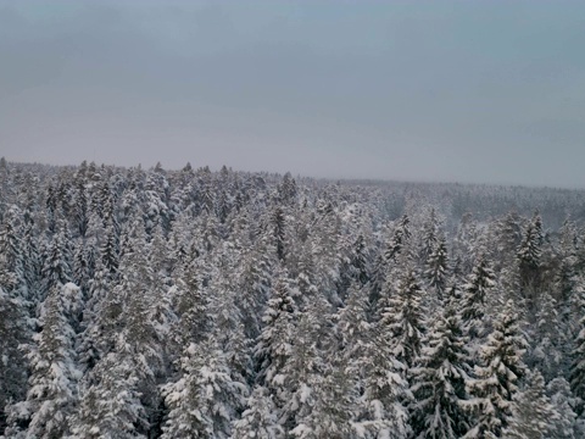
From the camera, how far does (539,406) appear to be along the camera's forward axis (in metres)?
19.5

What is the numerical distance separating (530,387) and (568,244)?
39462 mm

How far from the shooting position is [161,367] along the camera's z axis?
26.2 m

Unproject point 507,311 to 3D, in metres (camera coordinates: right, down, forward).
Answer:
(10.22, 4.40, 22.74)

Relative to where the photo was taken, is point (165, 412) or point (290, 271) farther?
point (290, 271)

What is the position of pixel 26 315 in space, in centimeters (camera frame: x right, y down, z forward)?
(-1710, 615, 2826)

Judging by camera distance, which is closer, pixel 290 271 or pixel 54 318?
pixel 54 318

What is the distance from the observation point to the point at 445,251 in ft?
152

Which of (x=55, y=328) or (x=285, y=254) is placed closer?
(x=55, y=328)

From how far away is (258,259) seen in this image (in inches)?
1433

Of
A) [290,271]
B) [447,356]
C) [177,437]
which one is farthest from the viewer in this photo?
[290,271]

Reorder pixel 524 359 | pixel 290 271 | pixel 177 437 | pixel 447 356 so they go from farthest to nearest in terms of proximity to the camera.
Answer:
pixel 290 271
pixel 524 359
pixel 447 356
pixel 177 437

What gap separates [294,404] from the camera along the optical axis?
22.4 meters

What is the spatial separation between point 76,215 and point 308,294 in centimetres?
4139

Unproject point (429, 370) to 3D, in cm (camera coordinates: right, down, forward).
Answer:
(702, 776, 2424)

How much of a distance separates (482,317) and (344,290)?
61.4 ft

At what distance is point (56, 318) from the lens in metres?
21.6

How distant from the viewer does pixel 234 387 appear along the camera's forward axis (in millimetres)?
22532

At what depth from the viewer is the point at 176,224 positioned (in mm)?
52038

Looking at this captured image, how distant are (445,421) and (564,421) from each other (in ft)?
25.1

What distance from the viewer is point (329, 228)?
48.1 m

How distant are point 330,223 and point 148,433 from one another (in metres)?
31.3

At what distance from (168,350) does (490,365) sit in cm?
1730
